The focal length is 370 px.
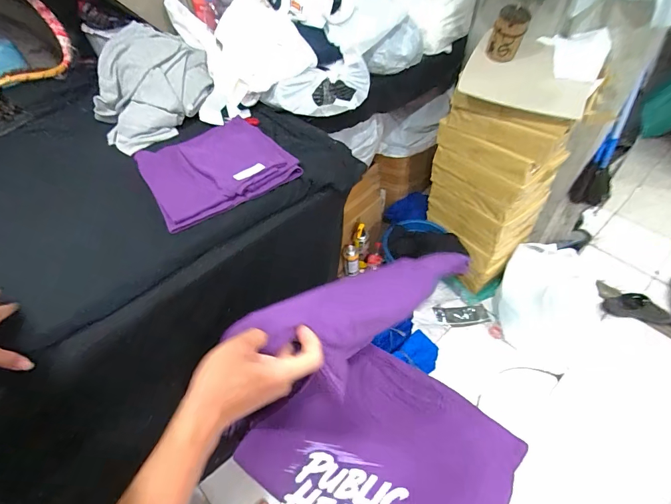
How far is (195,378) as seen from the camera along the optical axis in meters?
0.347

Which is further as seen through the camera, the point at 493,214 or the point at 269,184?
the point at 493,214

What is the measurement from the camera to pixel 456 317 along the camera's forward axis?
147.0 cm

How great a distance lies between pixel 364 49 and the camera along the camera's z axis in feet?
3.077

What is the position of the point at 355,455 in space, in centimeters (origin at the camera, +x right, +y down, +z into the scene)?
(4.2, 43.5, 79.2)

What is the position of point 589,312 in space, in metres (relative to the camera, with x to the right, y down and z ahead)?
(0.912, 0.216, 1.332)

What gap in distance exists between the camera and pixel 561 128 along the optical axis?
96.9 cm

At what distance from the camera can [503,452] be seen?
777mm

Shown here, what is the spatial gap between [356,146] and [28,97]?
91.6cm

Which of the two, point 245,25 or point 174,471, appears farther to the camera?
point 245,25

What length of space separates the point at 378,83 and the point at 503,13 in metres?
0.379

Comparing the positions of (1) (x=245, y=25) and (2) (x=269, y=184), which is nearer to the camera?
(2) (x=269, y=184)

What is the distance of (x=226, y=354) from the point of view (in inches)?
14.00

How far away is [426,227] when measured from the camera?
1.477 metres

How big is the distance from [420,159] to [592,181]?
606 mm

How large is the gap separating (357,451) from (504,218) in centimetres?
83.4

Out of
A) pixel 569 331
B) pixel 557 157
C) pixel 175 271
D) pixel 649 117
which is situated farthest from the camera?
pixel 649 117

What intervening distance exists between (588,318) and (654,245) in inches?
28.06

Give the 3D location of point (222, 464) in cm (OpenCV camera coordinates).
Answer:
(-34.4, 64.8, 113.3)

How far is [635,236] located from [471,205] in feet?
3.408

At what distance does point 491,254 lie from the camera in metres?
1.349

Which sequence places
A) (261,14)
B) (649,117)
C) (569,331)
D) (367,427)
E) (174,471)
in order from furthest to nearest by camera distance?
(649,117)
(569,331)
(261,14)
(367,427)
(174,471)

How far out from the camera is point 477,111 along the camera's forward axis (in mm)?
1062
